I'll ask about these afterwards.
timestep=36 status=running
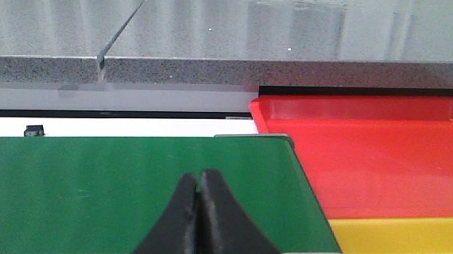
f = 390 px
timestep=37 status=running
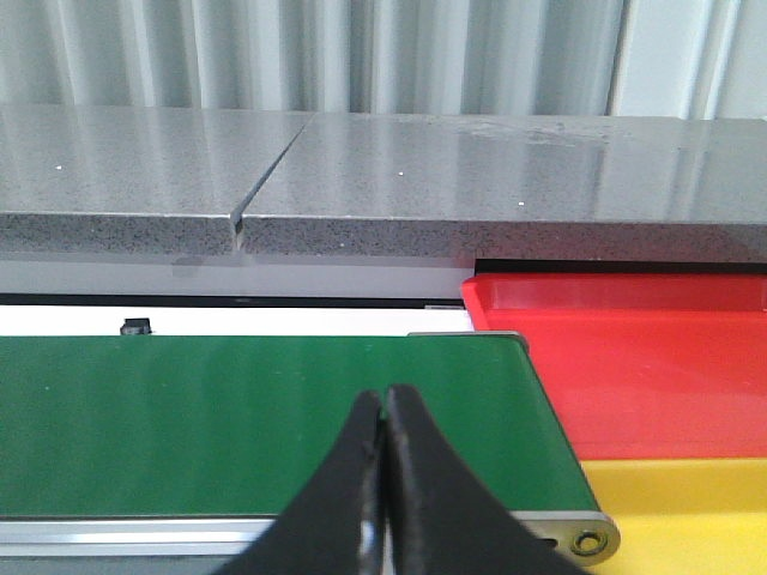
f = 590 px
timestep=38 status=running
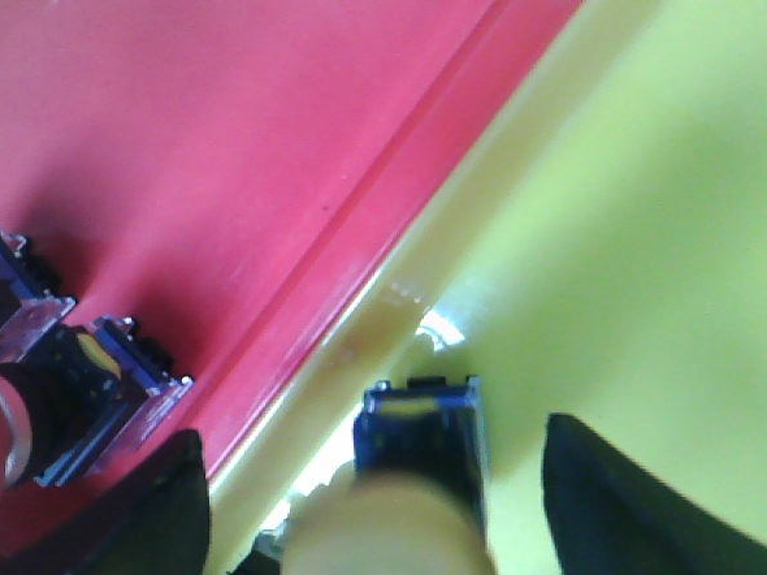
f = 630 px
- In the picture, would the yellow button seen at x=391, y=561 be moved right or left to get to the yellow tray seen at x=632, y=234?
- Right.
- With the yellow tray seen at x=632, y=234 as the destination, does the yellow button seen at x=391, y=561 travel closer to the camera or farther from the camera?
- Farther.
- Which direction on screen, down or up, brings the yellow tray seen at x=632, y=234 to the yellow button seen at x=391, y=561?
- Down.
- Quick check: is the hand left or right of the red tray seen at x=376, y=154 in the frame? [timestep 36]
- Left.
